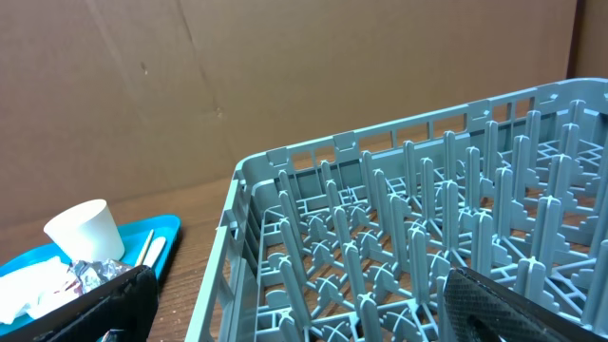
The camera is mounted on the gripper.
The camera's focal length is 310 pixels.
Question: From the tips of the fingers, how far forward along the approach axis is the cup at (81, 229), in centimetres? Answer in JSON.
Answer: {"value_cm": 24.7}

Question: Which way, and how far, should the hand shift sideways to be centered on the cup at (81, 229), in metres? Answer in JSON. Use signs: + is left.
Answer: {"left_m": 0.281}

